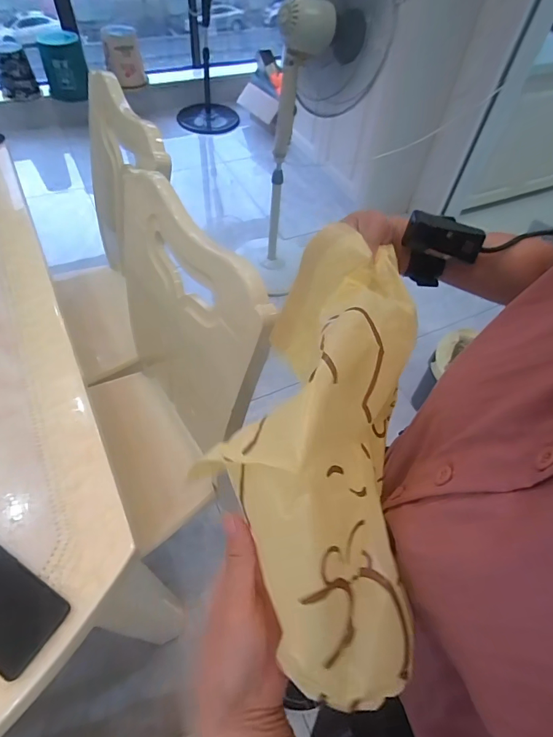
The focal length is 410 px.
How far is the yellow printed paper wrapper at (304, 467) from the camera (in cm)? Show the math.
Endpoints: (340, 222), (331, 707)
Physical span ≈ 34.3 cm
Span in pixels = √((340 - 331)² + (707 - 222)²) = 485 px
Distance from the camera = focal length · physical span / span in pixels = 410 · 34.3 / 485 = 29.0 cm
